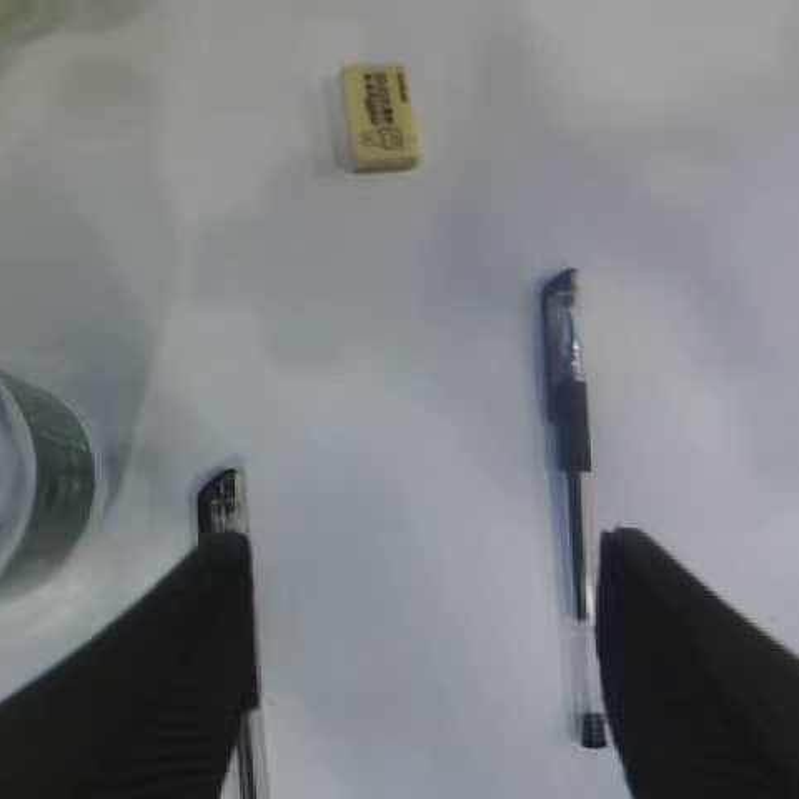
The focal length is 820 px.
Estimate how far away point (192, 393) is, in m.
0.255
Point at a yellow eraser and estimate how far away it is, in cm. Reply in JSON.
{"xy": [383, 129], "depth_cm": 26.9}
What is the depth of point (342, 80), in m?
0.282
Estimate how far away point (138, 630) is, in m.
0.089
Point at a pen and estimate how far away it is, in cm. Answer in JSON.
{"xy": [565, 367], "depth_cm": 27.1}
